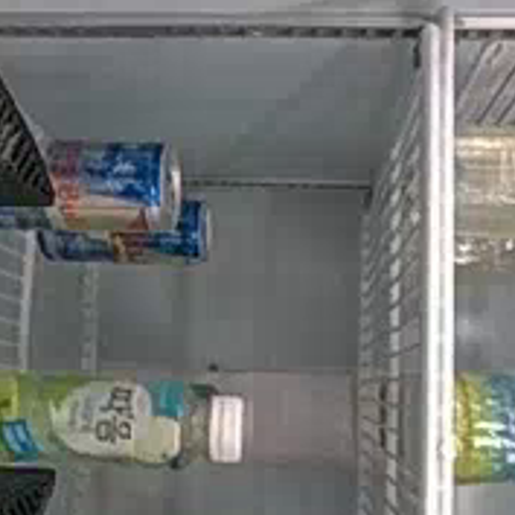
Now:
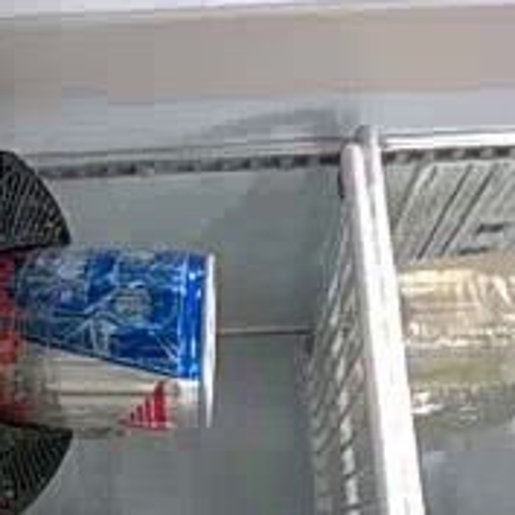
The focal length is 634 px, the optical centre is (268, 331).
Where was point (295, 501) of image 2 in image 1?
[341, 334]
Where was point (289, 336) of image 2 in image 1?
[353, 190]
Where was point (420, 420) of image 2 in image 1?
[458, 267]
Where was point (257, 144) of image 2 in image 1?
[351, 15]
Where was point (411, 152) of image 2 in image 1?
[481, 31]
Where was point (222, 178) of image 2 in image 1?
[316, 44]
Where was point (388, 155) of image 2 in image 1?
[461, 32]
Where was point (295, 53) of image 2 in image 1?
out of view
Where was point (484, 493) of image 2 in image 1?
[506, 341]
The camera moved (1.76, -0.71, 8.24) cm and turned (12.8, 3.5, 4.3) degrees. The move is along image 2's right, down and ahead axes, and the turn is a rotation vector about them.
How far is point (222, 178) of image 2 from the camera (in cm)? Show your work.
In image 1: (316, 44)
Lens distortion: small
With the camera's turn undone = (316, 44) rotated by (-12.8, -3.5, -4.3) degrees = (260, 201)
Shift in x = 260 - 222 = 38 px
Pixels from centre = 260 - 268 = -8 px
Depth = (focal length · move right - pixels from centre · move ahead) / shift = (634 · 1.76 - (-8) · 8.24) / 38 = (1115.84 - (-65.92)) / 38 = 1181.76 / 38 = 31.1 cm
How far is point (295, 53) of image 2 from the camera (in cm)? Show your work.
In image 1: out of view, so can't triangulate
Depth by eye ≈ 24.0 cm
